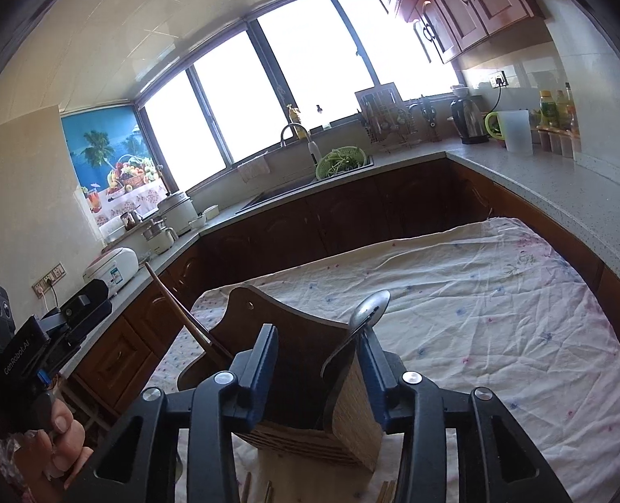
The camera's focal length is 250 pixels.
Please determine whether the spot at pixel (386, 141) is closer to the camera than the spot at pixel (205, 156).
Yes
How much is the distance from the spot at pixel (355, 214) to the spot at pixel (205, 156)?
About 1.26 m
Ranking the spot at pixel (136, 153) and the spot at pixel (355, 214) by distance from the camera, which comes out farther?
The spot at pixel (136, 153)
